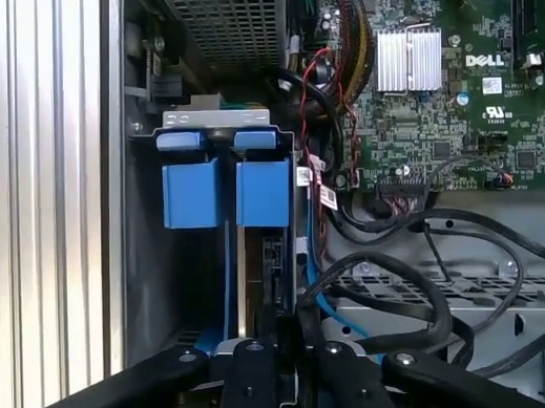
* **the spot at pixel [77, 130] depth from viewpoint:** 33.1 centimetres.
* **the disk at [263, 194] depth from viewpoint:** 16.8 centimetres.
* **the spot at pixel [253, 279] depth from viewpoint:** 17.5 centimetres.
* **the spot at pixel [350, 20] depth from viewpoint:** 23.1 centimetres.
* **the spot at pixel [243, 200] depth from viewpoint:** 16.8 centimetres.
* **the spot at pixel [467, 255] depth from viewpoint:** 31.4 centimetres.
